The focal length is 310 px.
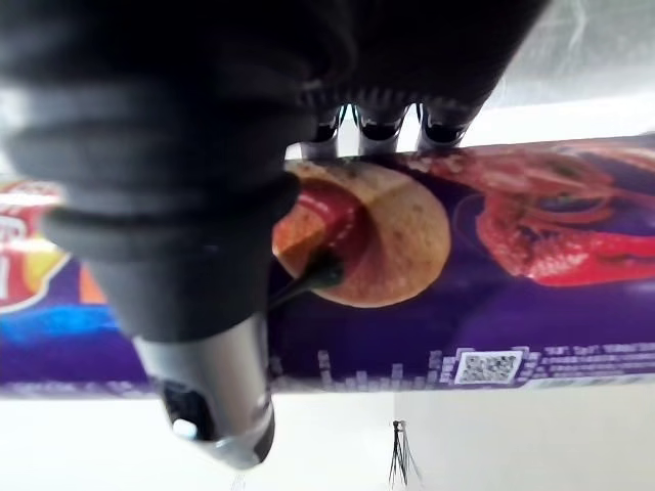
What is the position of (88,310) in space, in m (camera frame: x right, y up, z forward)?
(-0.062, -0.014, 0.084)

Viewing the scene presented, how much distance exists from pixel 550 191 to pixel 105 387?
0.14m

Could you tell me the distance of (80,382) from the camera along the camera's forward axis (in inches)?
3.40

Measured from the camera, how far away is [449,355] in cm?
8.5

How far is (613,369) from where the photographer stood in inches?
3.37

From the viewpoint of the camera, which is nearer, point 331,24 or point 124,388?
point 331,24

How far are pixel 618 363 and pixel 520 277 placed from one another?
0.04 m

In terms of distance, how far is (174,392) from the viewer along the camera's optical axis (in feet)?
0.22

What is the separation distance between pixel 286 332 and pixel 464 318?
0.05m

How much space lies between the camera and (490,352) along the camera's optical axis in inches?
3.32

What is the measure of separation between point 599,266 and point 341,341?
71mm

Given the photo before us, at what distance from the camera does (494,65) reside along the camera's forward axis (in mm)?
67

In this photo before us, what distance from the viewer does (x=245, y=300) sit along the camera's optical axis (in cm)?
6.2

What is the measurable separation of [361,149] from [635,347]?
103mm

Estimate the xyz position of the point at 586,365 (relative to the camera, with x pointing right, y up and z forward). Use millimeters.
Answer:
(74, -30, 85)

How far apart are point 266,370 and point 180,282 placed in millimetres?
37

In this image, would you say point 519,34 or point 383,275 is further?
point 383,275

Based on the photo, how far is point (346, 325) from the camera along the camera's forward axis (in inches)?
3.33

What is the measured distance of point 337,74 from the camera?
60 millimetres

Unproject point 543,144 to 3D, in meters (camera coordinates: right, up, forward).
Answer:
(0.074, 0.037, 0.102)

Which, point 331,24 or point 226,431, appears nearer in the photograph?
point 331,24
